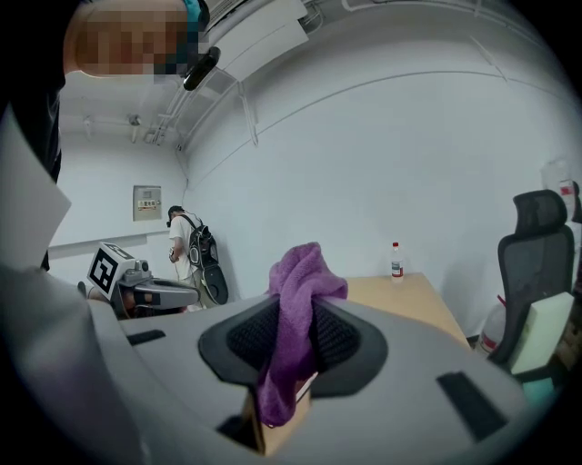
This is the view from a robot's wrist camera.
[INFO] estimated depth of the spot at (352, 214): 88.5 centimetres
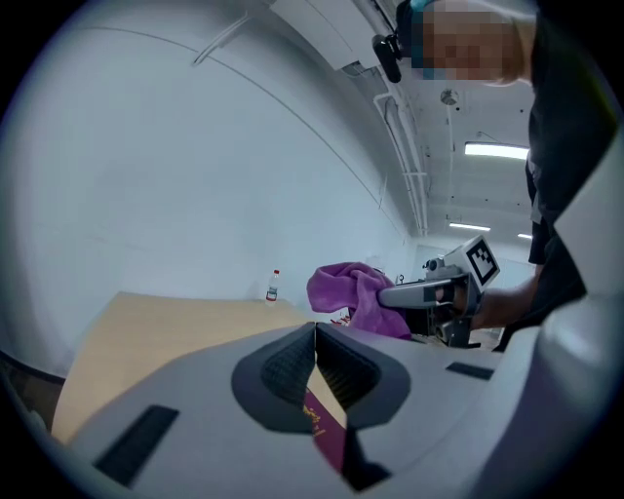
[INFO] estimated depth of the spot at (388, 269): 298.5 centimetres
